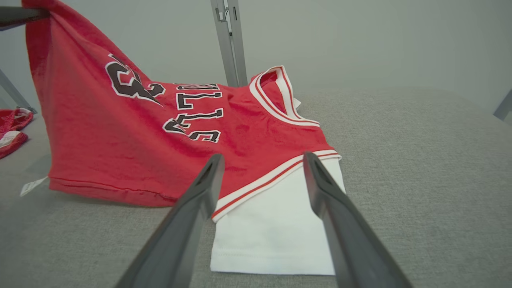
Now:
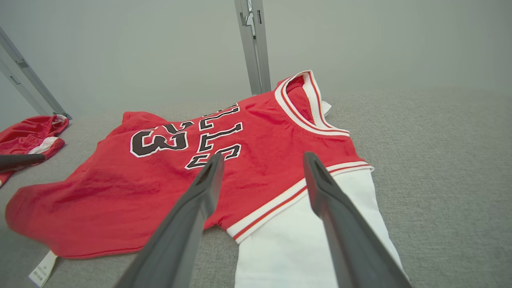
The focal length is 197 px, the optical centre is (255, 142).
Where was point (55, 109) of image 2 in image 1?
[18, 103]
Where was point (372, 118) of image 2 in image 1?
[335, 113]
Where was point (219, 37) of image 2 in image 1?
[195, 31]
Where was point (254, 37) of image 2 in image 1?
[230, 33]
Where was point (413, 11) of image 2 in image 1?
[379, 15]
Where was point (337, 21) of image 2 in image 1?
[310, 22]
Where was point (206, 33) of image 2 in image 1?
[181, 27]
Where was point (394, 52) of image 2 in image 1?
[363, 53]
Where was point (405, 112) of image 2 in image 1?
[365, 108]
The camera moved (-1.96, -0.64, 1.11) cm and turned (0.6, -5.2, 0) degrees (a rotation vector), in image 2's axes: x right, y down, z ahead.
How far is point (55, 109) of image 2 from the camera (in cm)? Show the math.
In image 1: (18, 103)
Lens distortion: too large to triangulate
Depth by eye ~ 91.2 cm
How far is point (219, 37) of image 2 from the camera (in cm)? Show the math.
In image 1: (195, 31)
Lens distortion: small
Corrected for the turn = (195, 31) rotated by (-0.6, 5.2, 0) degrees = (214, 36)
Shift in x = 214 - 219 = -5 px, too small to triangulate
Depth by eye ~ 63.1 cm
